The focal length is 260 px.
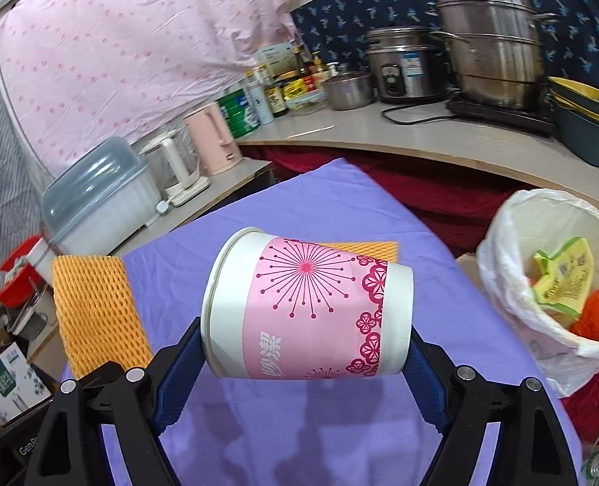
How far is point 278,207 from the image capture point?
48.2 cm

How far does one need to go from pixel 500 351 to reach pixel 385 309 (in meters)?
0.19

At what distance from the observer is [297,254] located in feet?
0.37

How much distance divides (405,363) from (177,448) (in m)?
0.25

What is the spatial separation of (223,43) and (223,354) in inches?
47.50

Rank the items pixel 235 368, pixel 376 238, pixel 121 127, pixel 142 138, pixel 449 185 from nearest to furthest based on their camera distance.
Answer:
pixel 235 368, pixel 376 238, pixel 449 185, pixel 121 127, pixel 142 138

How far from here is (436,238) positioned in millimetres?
314

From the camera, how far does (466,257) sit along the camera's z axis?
53.9 cm

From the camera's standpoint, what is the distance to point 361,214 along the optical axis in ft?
1.28

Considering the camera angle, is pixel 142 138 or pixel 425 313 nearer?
pixel 425 313

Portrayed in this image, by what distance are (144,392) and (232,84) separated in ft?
3.97

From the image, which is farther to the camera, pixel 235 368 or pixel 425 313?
pixel 425 313

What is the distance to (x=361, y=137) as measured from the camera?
22.07 inches

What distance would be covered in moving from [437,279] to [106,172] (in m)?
0.85

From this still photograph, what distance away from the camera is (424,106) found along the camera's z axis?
63.6 centimetres

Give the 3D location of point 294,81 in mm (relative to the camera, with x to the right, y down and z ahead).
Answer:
(-21, -686, 968)

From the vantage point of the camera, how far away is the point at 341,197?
1.460 ft

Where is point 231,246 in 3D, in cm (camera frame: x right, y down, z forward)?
(-3.1, 0.1, 11.7)

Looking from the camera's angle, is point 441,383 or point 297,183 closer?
point 441,383

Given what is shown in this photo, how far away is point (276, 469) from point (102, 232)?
0.76m

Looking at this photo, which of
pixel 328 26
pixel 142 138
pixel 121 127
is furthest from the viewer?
pixel 328 26

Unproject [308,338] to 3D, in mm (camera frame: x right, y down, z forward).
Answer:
(4, 36, 95)

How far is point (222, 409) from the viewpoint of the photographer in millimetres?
215
